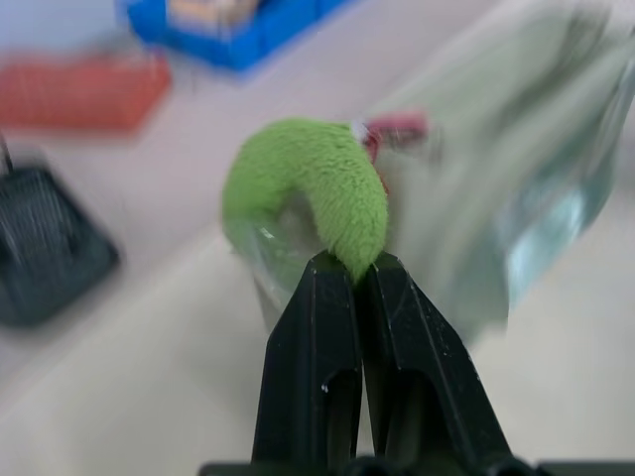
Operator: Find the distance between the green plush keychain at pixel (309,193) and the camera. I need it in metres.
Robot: approximately 0.094 m
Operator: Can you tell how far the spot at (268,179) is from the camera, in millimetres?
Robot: approximately 104 mm
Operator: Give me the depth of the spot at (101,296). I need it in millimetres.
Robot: approximately 300 mm
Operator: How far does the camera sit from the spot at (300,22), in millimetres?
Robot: approximately 516 mm
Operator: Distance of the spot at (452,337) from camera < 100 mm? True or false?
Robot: true
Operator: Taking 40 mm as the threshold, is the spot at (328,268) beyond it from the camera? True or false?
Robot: true
